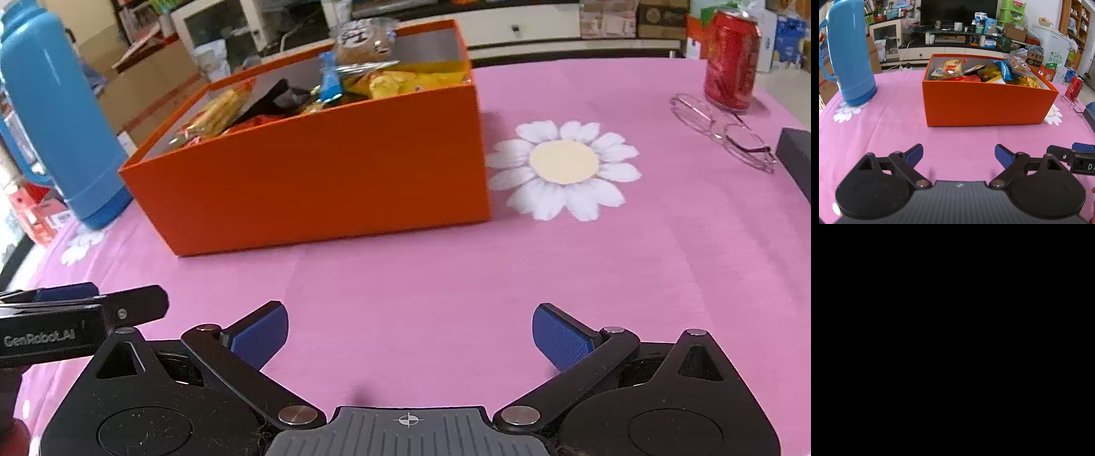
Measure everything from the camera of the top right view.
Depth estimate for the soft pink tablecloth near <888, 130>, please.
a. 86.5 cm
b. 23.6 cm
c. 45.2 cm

b. 23.6 cm

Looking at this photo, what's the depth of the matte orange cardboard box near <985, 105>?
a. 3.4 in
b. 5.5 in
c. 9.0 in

c. 9.0 in

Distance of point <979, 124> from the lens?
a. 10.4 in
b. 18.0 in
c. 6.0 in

a. 10.4 in

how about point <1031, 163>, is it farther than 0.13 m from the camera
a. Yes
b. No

b. No

